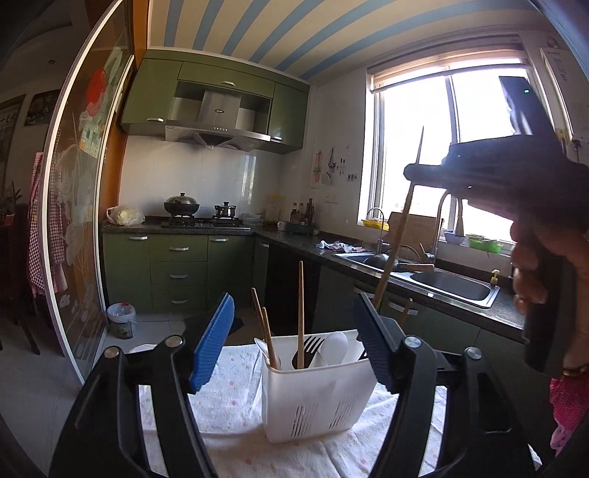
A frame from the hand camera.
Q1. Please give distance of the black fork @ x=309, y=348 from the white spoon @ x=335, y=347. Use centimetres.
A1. 3.1cm

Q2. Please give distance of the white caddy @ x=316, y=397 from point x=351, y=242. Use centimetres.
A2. 151.2cm

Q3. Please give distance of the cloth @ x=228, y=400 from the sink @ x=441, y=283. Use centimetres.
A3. 108.8cm

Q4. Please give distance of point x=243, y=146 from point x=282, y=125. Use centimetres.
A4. 44.4cm

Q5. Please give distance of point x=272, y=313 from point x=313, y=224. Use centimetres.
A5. 89.6cm

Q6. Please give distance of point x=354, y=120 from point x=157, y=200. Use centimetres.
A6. 192.1cm

